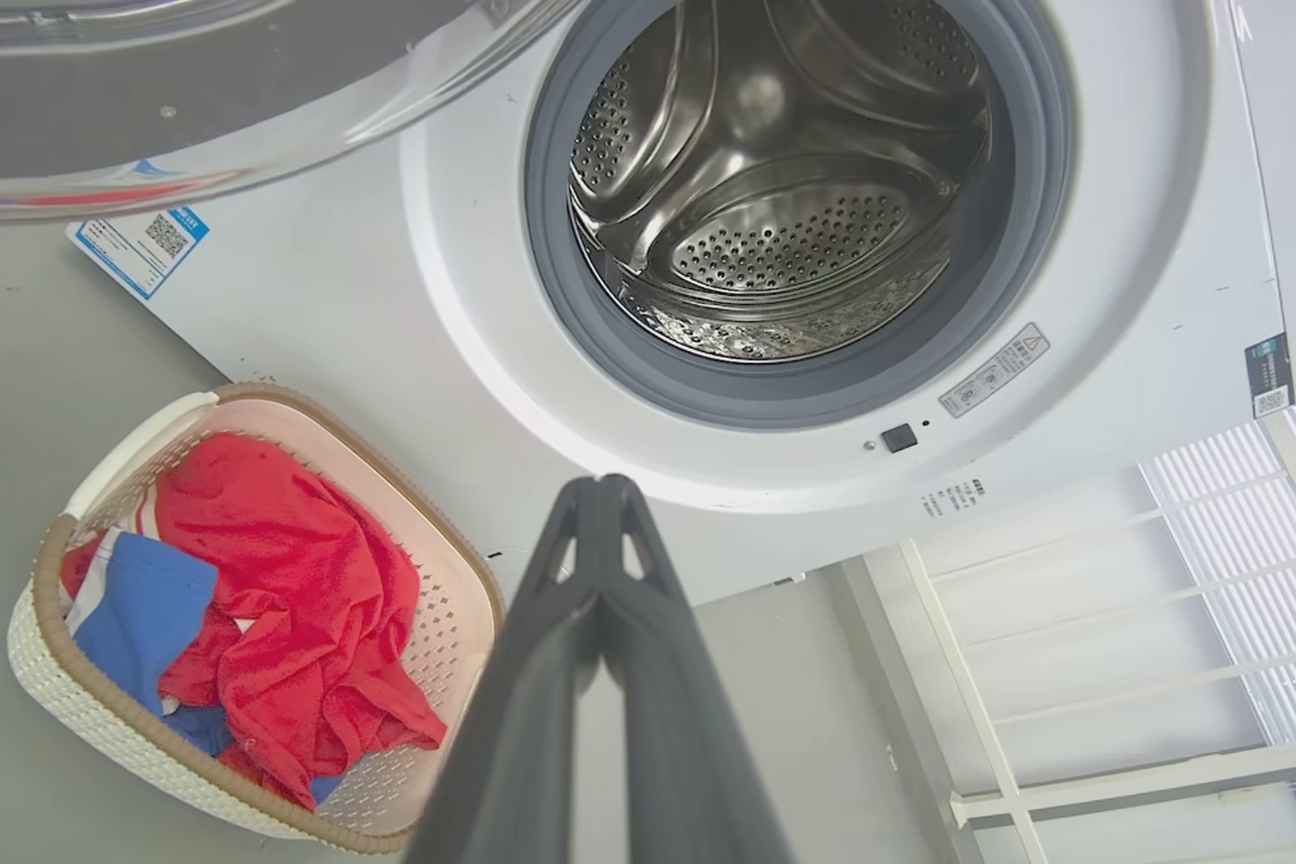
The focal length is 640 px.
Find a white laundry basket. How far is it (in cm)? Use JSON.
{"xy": [73, 689], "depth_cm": 32.9}
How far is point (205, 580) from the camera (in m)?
0.387
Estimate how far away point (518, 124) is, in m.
0.404
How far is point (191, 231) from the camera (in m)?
0.465
